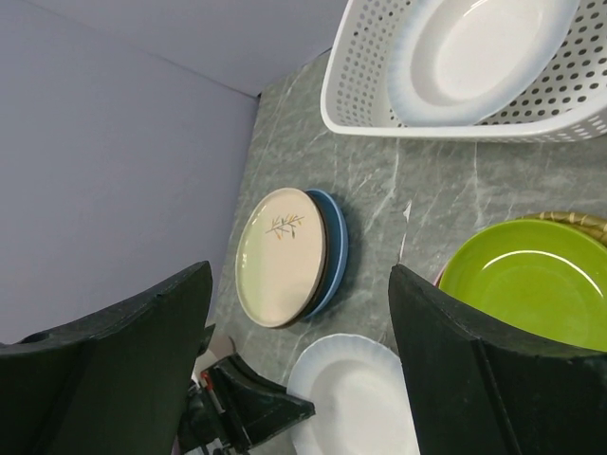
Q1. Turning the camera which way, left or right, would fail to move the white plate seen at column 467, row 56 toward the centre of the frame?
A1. left

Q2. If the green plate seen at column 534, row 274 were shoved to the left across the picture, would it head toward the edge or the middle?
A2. the middle

